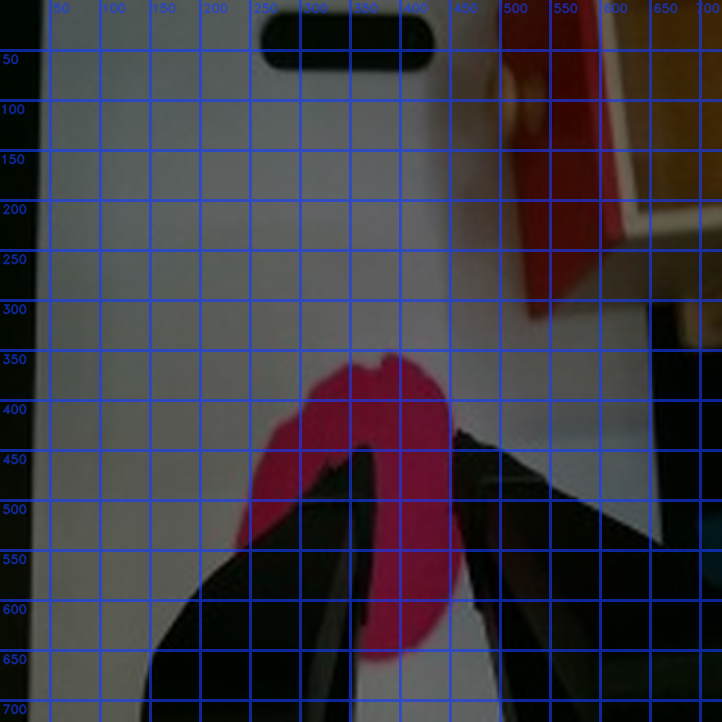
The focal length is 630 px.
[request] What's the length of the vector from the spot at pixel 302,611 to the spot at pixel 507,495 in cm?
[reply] 4.3
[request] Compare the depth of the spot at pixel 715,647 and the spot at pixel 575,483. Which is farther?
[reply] spot at pixel 575,483
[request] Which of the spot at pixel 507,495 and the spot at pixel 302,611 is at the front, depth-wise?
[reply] spot at pixel 302,611
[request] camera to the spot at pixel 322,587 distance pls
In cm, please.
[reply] 8.6
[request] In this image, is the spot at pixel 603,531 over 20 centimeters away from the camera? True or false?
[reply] False.
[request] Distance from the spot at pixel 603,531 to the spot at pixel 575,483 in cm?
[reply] 21.9
